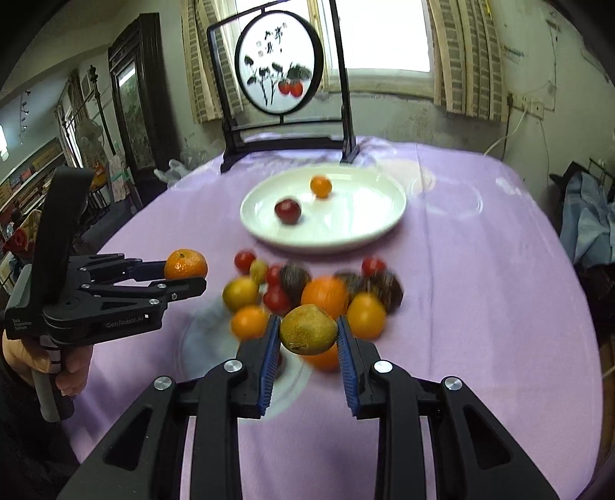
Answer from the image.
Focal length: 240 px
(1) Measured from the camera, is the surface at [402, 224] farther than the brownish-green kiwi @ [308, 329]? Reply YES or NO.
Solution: YES.
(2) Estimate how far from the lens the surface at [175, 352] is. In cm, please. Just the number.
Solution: 21.9
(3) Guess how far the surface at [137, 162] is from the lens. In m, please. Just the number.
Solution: 1.407
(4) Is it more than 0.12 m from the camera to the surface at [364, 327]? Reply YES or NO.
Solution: YES.
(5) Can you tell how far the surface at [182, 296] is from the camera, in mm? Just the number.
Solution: 170
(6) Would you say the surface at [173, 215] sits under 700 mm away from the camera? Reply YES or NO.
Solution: YES.
